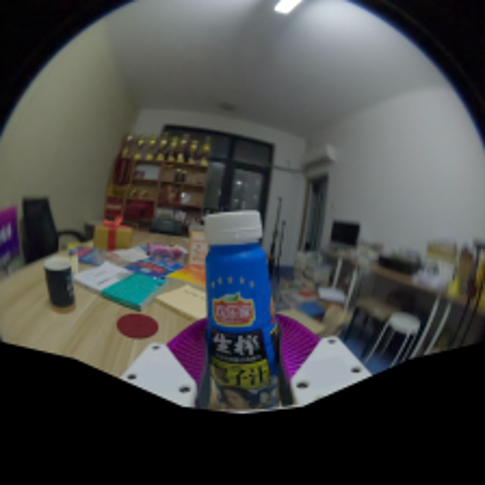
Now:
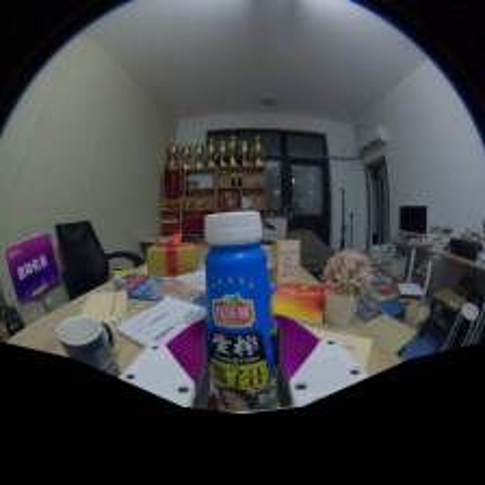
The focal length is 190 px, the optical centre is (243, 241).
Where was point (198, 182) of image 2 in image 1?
[144, 173]
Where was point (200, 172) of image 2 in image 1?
[148, 163]
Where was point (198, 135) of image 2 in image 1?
[154, 127]
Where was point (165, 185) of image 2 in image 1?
[115, 171]
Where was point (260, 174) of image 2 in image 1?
[203, 173]
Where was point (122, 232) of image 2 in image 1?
[71, 213]
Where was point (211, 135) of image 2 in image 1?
[167, 129]
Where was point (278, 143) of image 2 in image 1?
[226, 147]
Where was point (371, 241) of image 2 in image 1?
[302, 248]
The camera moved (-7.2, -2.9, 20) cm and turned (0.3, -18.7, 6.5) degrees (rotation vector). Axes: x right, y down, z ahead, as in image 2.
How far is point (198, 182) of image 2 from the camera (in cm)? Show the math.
Same point in image 1: (144, 173)
Lens distortion: too large to triangulate
Estimated depth: about 320.5 cm
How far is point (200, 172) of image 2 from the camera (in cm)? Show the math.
Same point in image 1: (148, 163)
Lens distortion: too large to triangulate
Estimated depth: about 317.3 cm
